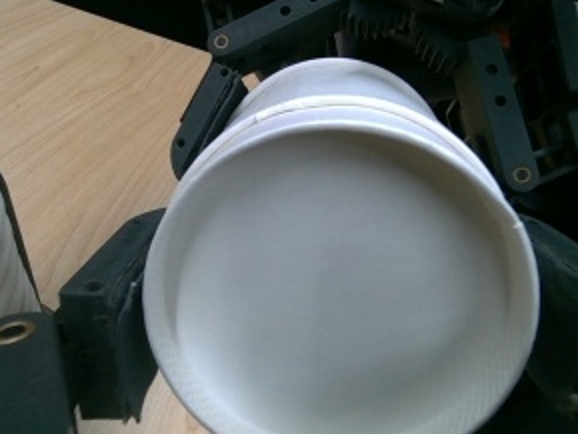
need distance the surface at 49,133 to the surface at 317,409
Report lengths in centimetres. Spell it out.
Thirty-seven centimetres.

I need the actual distance from the surface at 253,393 to the surface at 207,83, not the on-screen one. Report lengths in centimetres. Spell it out.
Ten centimetres.

distance the surface at 87,247 and the surface at 109,295
Report lengths in centimetres. Spell it out.
Twenty-five centimetres.

From this vantage point, how far off is the surface at 109,295, in centimetres? Spell it out.
Seven centimetres.

What's the depth to the surface at 253,393, in centimetres? Spell it out.
Eight centimetres.

Let me know the depth of the surface at 325,163. Report lengths in centimetres. Spell it out.
Seven centimetres.

